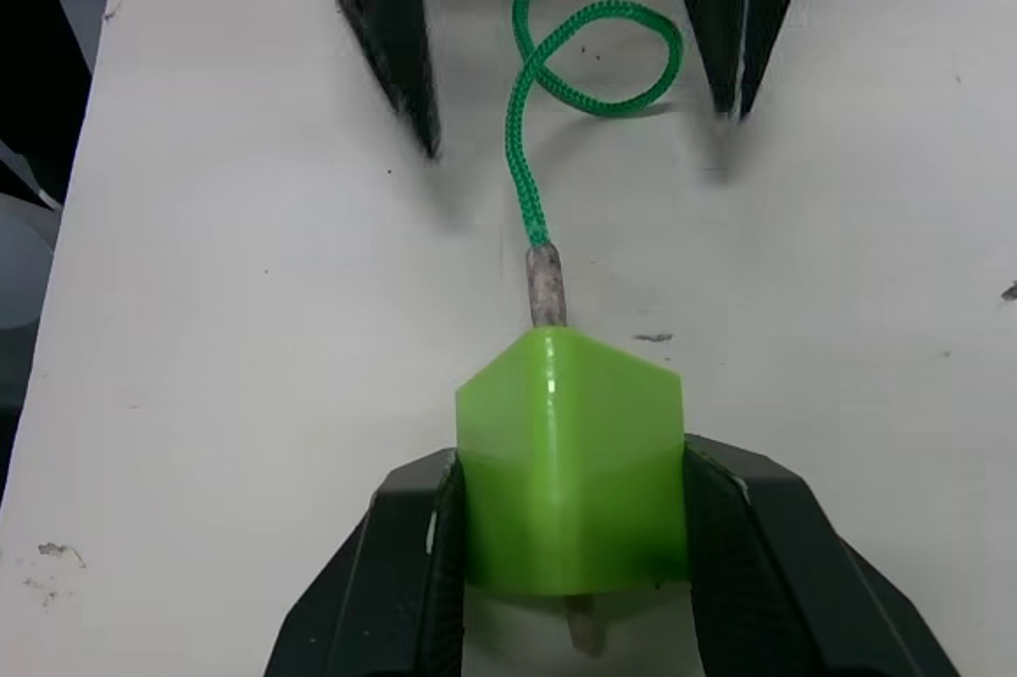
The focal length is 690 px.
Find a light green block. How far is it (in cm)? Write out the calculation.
Location: (570, 421)
Opposite edges: (567, 329), (576, 594)
Span in the image = √((576 − 567)² + (594 − 329)²) = 265 px
Real span ≈ 3.0 cm
Distance from the camera = focal length × real span ÷ span in the image = 690 × 3.0 ÷ 265 = 7.8 cm
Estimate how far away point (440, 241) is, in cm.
11.7
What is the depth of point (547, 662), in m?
0.093
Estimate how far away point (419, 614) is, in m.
0.063
